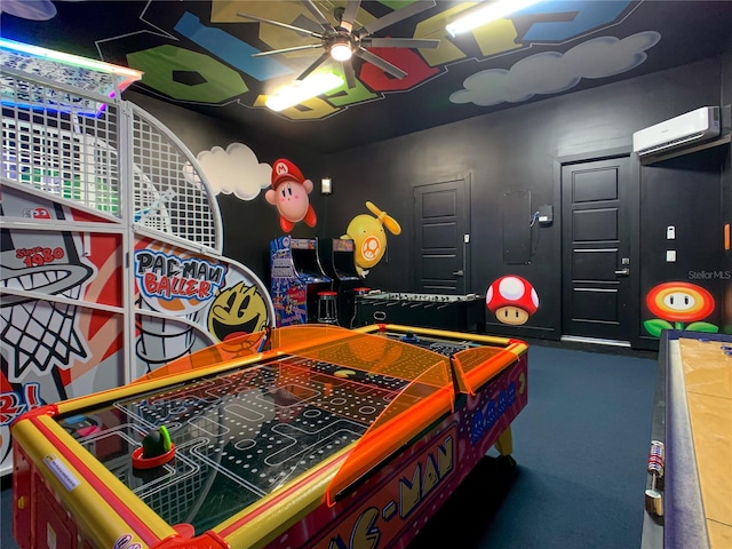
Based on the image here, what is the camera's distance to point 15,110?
1718 mm

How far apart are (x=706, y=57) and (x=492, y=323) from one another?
348cm

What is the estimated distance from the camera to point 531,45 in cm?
352

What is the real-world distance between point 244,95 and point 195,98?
0.66 m

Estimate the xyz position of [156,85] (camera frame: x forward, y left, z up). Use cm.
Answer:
(433, 241, 217)

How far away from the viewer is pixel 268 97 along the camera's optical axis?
4.71 metres

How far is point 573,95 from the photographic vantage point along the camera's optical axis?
4.43m

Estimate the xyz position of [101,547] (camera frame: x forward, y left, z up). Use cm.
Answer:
(56, 39, -41)

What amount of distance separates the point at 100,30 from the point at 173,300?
8.92ft

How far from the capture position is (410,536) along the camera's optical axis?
37.2 inches

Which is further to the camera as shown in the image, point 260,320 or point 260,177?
point 260,177

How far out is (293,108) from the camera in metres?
4.97

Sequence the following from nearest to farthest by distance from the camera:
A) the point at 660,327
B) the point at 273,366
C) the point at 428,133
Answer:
the point at 273,366
the point at 660,327
the point at 428,133

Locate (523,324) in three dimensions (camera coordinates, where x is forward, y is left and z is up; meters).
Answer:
(4.81, -2.01, -0.63)

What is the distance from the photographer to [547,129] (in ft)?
15.2

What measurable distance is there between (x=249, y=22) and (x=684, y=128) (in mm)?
3942

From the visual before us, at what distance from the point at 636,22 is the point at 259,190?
4.82 meters

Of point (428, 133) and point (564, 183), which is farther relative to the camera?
point (428, 133)

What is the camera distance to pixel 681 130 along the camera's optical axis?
3434 mm

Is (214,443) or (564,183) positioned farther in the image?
(564,183)

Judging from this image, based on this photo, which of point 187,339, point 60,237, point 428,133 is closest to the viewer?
point 60,237

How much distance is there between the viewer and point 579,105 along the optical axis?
440 cm

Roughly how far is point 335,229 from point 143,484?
20.2 feet
